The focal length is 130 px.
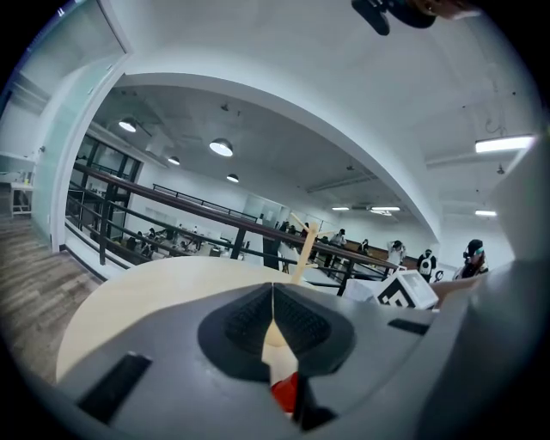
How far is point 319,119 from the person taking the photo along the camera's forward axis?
3.402ft

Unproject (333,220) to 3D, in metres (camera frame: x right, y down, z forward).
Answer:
(3.049, 0.054, 6.306)

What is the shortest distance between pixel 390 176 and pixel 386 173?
3.94 inches

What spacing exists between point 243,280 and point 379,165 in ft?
6.23

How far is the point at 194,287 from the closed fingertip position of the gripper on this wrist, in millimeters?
429

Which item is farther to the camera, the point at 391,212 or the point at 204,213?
the point at 391,212

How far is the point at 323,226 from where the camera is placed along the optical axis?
629.9cm

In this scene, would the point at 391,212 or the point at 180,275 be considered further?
the point at 391,212

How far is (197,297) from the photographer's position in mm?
338

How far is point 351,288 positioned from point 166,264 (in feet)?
4.67

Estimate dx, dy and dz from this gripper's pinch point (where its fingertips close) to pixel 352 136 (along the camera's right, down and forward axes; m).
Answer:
(0.856, -0.962, 1.035)

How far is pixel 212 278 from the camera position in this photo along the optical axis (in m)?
0.48

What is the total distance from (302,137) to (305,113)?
2.39 metres

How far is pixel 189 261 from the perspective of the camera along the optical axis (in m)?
0.53

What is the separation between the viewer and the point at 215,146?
7.523ft

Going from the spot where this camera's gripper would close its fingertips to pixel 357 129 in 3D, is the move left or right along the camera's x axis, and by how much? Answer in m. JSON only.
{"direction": "right", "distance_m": 0.960}

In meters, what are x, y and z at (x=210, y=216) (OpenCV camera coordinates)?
(-0.464, -0.018, 0.898)

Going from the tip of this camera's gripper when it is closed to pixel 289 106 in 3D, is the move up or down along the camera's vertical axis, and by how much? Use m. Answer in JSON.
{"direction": "up", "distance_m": 1.119}

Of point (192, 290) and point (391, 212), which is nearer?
point (192, 290)

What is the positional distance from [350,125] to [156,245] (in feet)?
7.36

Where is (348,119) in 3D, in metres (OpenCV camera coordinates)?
(0.852, -1.132, 1.140)

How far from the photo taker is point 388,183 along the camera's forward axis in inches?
60.35

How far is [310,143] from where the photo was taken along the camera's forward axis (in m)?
3.17

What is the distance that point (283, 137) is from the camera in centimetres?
325.8

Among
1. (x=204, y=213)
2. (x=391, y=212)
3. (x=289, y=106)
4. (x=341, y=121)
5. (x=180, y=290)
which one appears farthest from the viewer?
(x=391, y=212)

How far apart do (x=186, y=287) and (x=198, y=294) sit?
49mm

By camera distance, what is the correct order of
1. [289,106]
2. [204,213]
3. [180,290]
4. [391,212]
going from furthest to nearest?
[391,212] → [289,106] → [204,213] → [180,290]
